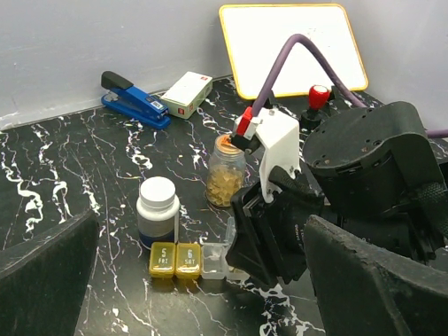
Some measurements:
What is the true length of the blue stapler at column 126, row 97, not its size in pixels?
It comes to about 14.4 cm.
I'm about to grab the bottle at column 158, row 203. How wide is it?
About 4.7 cm, judging by the image.
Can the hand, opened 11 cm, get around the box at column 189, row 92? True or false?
True.
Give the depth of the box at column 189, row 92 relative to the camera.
The box at column 189, row 92 sits about 64.7 cm away.
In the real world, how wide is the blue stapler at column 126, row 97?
I'd estimate 5.1 cm.
